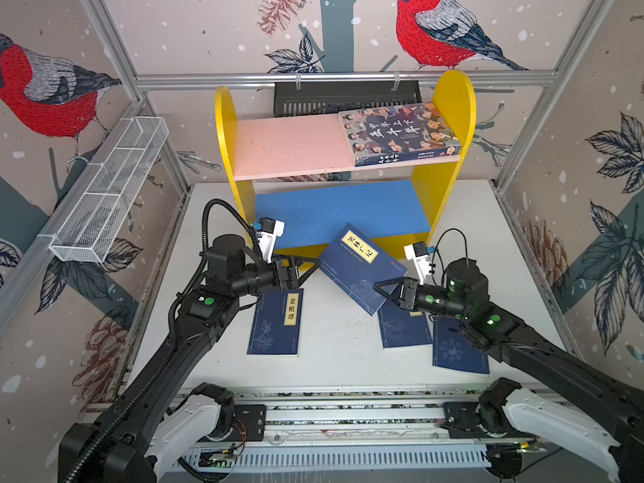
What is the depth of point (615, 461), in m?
0.45
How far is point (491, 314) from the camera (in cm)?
60.9
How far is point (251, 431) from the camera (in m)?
0.73
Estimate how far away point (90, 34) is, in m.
0.80
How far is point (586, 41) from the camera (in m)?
0.85
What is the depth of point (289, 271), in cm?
64.2
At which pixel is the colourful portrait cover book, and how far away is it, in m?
(406, 132), 0.734 m
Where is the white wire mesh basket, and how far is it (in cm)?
(90, 229), 71.5 cm
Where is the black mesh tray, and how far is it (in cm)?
(312, 98), 96.2 cm
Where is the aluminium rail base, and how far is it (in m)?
(342, 428), 0.744 m
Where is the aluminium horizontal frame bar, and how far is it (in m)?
(355, 80), 0.958 m
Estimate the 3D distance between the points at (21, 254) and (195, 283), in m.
0.34
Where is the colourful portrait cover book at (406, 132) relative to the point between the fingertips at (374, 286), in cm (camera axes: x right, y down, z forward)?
6.8, -34.2, -1.0
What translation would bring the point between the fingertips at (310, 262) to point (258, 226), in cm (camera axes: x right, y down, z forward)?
-10.4, -8.2, -5.8
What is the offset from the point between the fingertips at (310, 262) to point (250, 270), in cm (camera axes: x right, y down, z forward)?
-11.4, 0.2, -8.9
